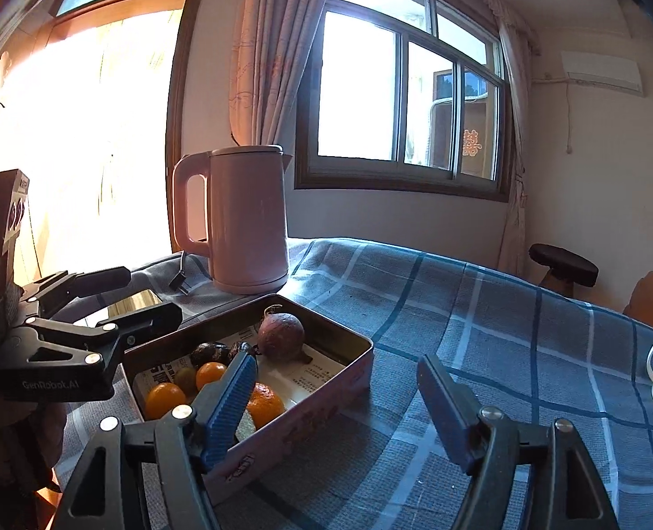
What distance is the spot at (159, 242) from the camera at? 1.036 m
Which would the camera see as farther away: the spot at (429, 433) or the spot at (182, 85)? The spot at (182, 85)
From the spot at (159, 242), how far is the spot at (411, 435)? 1.191 m
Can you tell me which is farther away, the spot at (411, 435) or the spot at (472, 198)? The spot at (472, 198)
